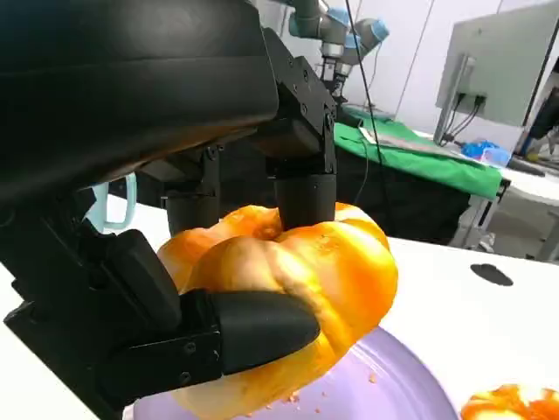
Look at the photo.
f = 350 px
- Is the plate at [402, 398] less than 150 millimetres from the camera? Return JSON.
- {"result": false}
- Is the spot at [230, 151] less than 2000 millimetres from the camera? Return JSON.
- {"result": true}
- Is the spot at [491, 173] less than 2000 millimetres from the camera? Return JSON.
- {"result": true}
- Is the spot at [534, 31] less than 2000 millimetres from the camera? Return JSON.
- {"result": true}
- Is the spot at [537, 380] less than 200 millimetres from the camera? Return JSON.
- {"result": false}
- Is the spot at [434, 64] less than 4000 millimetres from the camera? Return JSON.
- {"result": true}
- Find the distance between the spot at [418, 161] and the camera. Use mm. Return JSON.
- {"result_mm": 805}
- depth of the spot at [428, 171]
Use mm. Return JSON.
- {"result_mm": 805}
